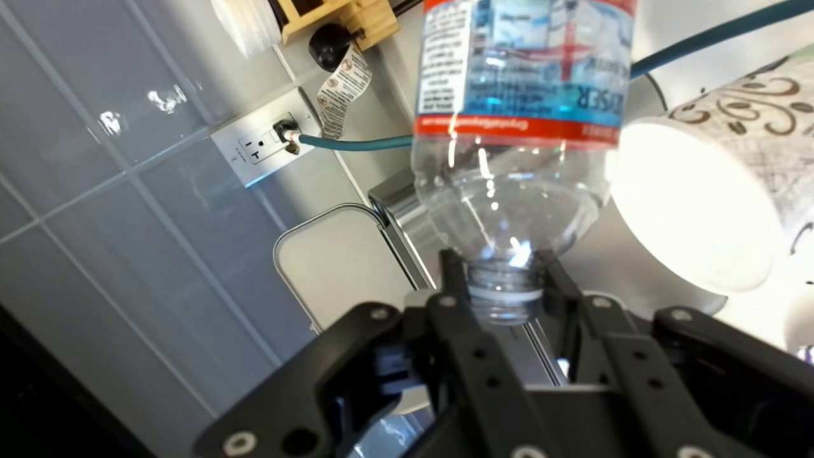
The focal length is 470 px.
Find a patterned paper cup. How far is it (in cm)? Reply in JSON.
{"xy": [750, 165], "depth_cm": 16.6}
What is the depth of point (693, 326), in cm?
11.4
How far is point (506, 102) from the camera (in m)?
0.131
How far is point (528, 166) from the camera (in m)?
0.135
